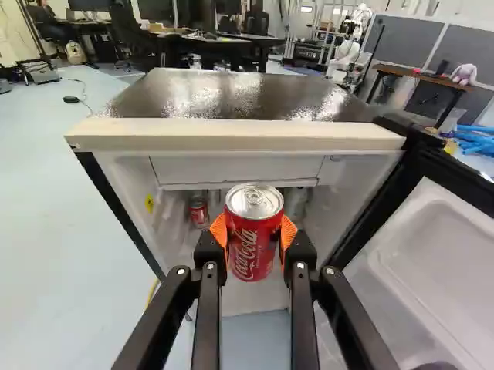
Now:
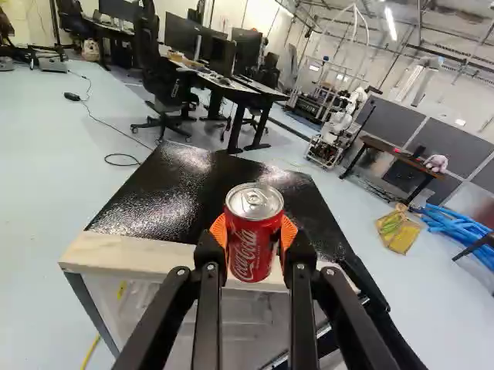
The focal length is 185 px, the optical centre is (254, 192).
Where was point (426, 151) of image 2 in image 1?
[450, 65]
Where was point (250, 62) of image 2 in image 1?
[233, 11]
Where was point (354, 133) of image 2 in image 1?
[365, 65]
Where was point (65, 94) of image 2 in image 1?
[64, 98]
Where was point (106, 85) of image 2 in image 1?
[98, 82]
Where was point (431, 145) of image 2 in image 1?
[454, 58]
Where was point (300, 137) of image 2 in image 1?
hidden
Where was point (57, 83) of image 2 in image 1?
[54, 92]
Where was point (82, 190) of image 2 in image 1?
hidden
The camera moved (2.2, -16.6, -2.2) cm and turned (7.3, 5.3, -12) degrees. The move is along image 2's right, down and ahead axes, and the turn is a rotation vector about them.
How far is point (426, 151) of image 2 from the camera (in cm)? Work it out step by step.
In image 1: (450, 65)
Lens distortion: too large to triangulate
Depth by eye ≈ 254.2 cm
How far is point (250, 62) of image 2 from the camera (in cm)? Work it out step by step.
In image 1: (233, 11)
Lens distortion: too large to triangulate
Depth by eye ≈ 219.3 cm
